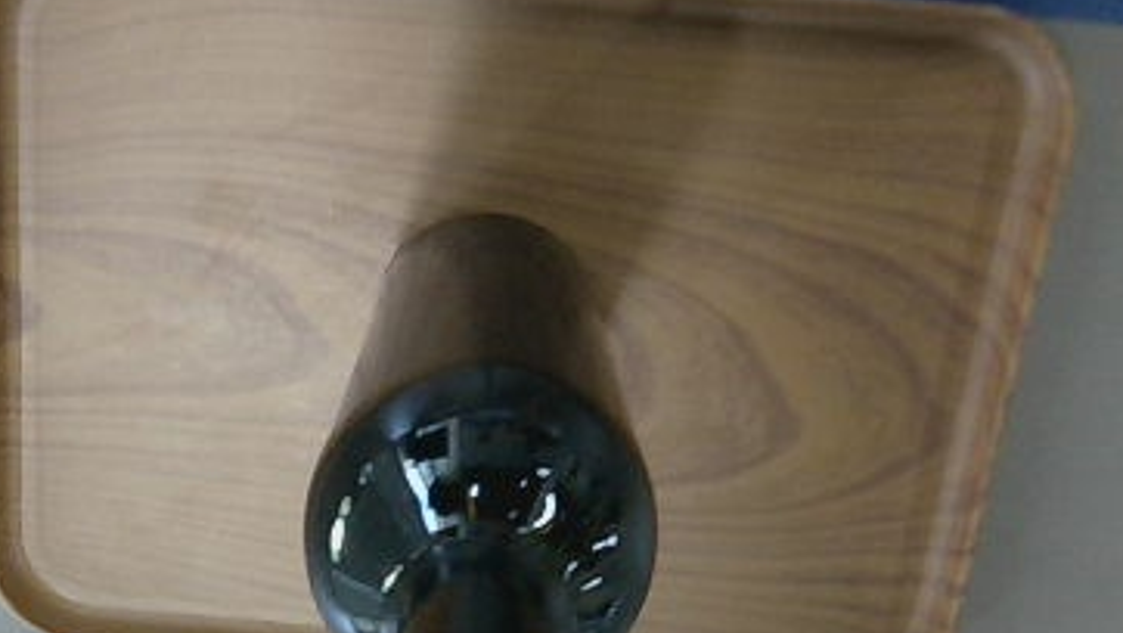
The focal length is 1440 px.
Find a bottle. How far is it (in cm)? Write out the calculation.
Pixel: (479, 513)
Endpoints: (305, 524), (629, 622)
Apparent size = √((629 - 305)² + (622 - 524)²) = 338 px
True size ≈ 6.6 cm
Distance = focal length × true size / apparent size = 1440 × 6.6 / 338 = 28.1 cm
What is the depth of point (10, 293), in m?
0.439
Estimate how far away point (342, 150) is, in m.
0.423
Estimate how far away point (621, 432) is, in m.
0.284
